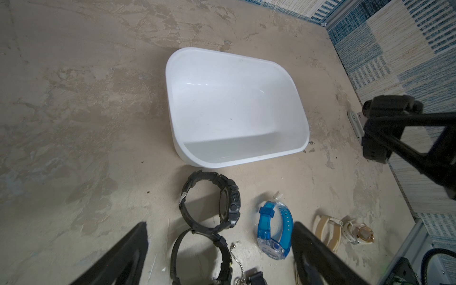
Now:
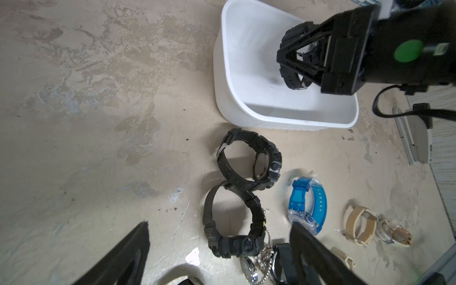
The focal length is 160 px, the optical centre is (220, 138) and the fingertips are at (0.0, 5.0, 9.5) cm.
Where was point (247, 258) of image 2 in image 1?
out of view
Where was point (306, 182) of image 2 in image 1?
[271, 208]
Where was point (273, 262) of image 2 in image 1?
out of view
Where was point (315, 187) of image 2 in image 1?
[281, 208]
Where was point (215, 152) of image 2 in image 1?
[178, 198]
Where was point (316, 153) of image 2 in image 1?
[280, 173]
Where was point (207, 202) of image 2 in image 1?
[173, 255]
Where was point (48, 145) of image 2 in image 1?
out of view
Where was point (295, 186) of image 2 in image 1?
[262, 213]
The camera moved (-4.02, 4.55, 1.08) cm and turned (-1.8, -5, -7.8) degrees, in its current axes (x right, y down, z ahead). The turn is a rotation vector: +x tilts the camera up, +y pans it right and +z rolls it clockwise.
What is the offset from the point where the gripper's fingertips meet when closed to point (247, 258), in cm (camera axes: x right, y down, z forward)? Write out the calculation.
Same point in image 1: out of view, so can't triangulate
Depth by eye: about 19.5 cm
Right of the camera: about 3.3 cm
Down from the camera: about 13.8 cm
Offset = (right, down, depth) - fingertips = (3.3, 13.8, 19.5) - (0.0, 5.0, 9.5) = (3.3, 8.8, 10.0) cm
Between the fingers? no
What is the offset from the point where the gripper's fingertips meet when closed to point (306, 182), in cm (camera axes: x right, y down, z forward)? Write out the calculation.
Same point in image 1: (271, 208)
Lens distortion: small
Without the rotation = (271, 208) rotated by (1.8, 5, 7.8) degrees = (276, 211)
Disparity in x = 276 - 306 = -30 px
Pixels from centre = 276 - 220 = 56 px
Depth = (focal length * move right - pixels from centre * move ahead) / disparity = (160 * (-4.02) - 56 * 1.08) / (-30) = (-643.2 - 60.48) / (-30) = -703.68 / (-30) = 23.5 cm
Right of the camera: about 12.8 cm
Down from the camera: about 6.1 cm
Offset = (right, down, depth) - fingertips = (12.8, 6.1, 23.5) - (0.0, 5.0, 9.5) = (12.8, 1.1, 14.0) cm
Between the fingers? no
